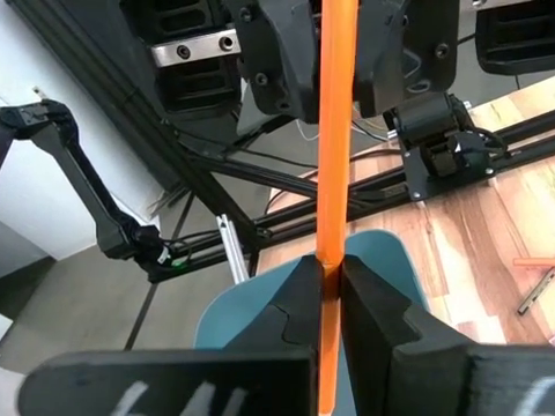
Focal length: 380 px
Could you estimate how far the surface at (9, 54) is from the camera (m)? 2.510 meters
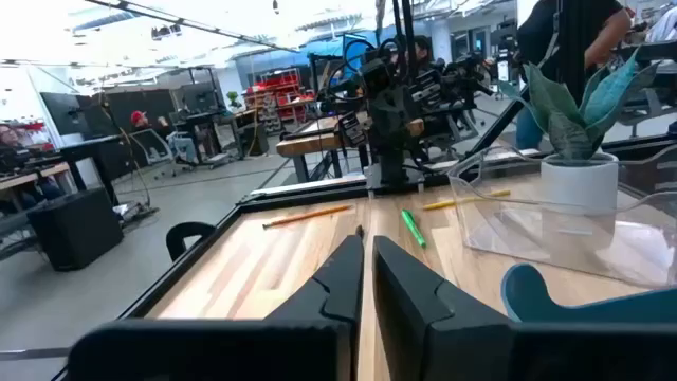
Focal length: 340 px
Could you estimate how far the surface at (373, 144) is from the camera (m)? 0.730 meters
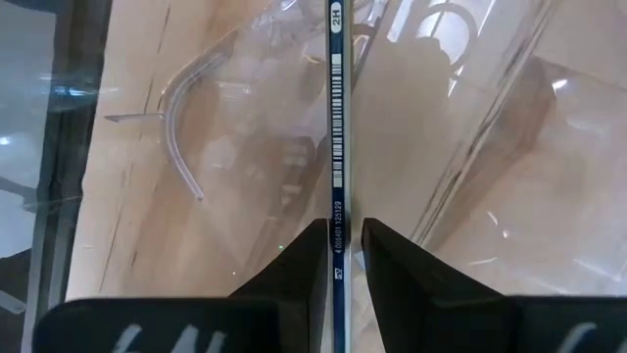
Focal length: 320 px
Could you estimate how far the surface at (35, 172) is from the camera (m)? 0.141 meters
